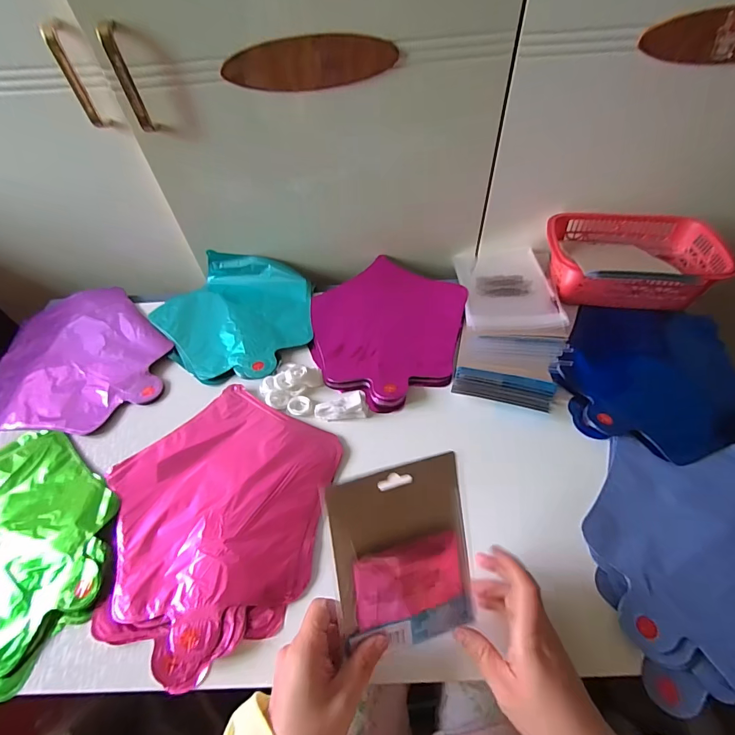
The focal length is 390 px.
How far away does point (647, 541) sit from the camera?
1.215 feet

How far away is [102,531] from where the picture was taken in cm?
40.3

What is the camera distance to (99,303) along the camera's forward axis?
636mm

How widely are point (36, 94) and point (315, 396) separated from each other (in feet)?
3.834

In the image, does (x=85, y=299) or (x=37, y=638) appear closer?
(x=37, y=638)

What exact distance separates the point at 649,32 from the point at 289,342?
0.551 m

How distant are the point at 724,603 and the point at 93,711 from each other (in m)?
0.964

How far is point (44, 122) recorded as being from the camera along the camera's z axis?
1.017 m

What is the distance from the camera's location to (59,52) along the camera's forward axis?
44.1cm

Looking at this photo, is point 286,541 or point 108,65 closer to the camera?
point 286,541

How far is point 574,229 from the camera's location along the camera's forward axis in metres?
0.611

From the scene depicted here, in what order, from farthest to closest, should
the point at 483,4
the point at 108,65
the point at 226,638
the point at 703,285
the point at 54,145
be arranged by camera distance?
1. the point at 54,145
2. the point at 483,4
3. the point at 703,285
4. the point at 108,65
5. the point at 226,638

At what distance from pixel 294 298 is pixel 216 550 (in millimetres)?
365

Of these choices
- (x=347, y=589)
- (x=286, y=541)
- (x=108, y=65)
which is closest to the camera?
(x=347, y=589)

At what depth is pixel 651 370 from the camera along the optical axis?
553mm

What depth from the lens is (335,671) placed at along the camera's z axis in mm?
293

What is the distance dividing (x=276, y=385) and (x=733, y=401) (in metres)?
0.581

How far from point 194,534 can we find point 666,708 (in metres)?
0.430

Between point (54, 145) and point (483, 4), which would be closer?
point (483, 4)

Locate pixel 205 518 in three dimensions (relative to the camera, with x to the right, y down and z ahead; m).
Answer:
(-0.166, 0.155, 0.405)

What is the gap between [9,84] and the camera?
3.142 feet

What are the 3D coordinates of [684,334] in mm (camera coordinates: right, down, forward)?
(446, -46, 555)

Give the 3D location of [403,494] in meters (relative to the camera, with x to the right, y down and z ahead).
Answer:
(0.028, 0.100, 0.310)
